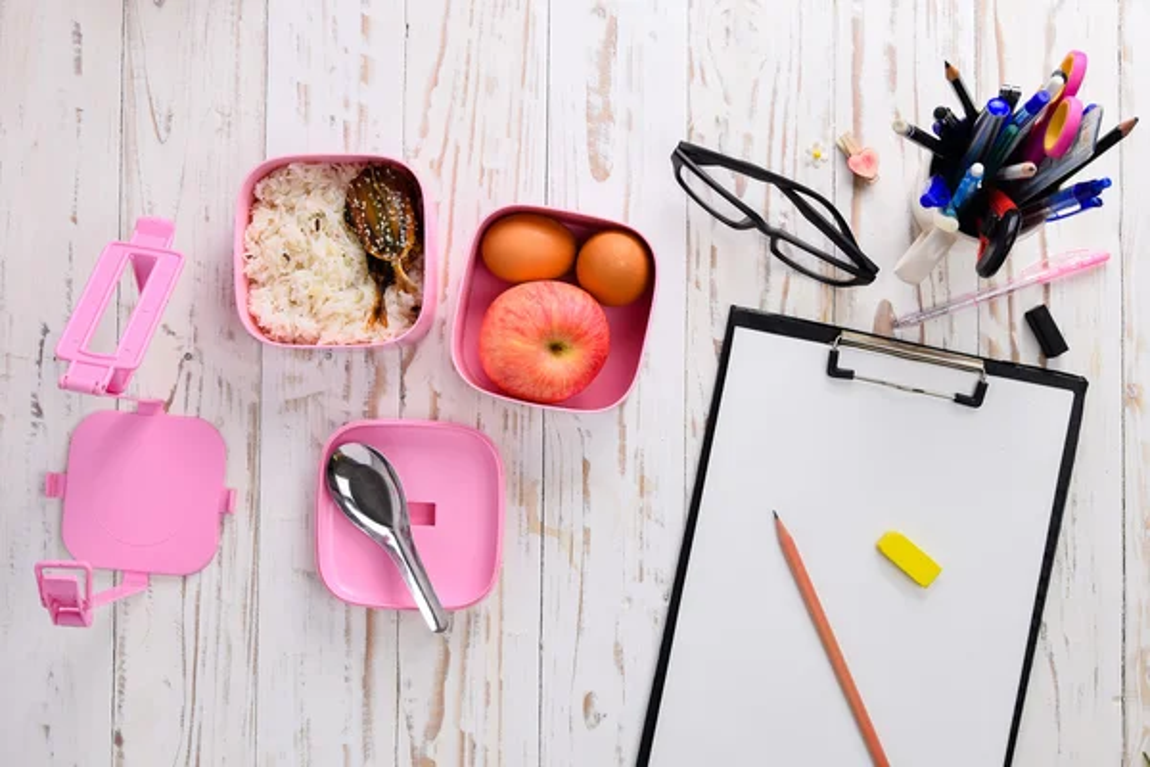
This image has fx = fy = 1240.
Is the pink square container located at 428,252 small enough across to fit a 8.7 centimetres opening?

no

Does the pink lunch box lid located at 131,453 measure less than 4 centimetres from side to side?

no

How big is the pink pen located at 1014,284 along its longest side?

about 14.1 centimetres

wondering how long the stainless steel spoon located at 382,518 is

about 12.7 centimetres

